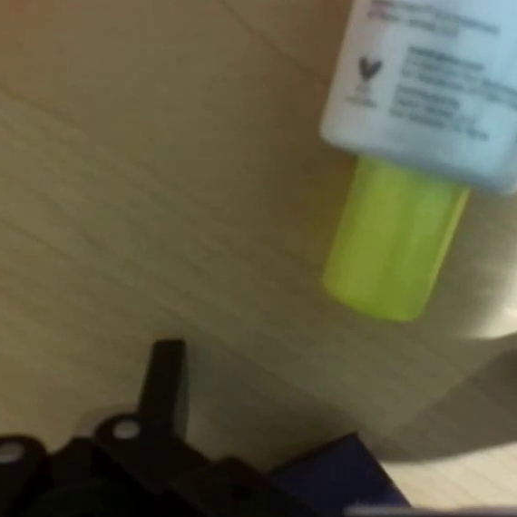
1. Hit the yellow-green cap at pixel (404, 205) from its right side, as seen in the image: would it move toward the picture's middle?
yes
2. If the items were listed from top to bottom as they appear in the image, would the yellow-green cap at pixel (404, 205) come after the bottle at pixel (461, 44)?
yes
